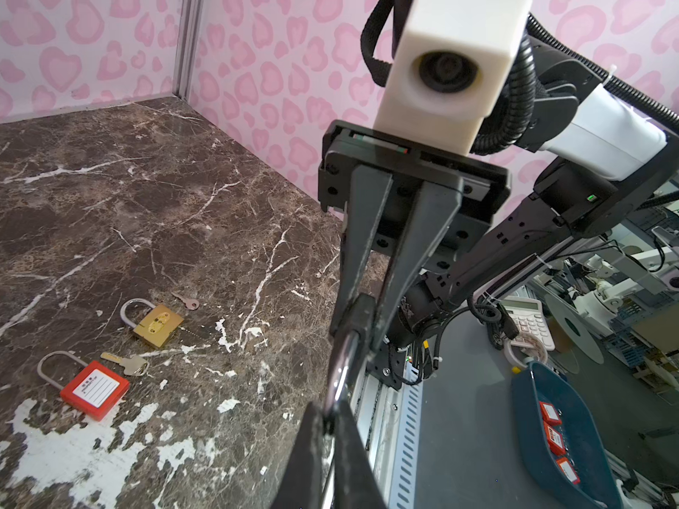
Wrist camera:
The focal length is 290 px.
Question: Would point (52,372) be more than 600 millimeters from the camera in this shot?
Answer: No

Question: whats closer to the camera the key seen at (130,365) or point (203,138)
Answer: The key seen at (130,365), I think.

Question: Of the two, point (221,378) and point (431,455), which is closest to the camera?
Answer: point (221,378)

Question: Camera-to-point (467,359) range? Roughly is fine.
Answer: Point (467,359) sits about 664 millimeters away.

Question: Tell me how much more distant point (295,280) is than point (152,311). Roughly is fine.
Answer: Roughly 184 millimeters farther from the camera.

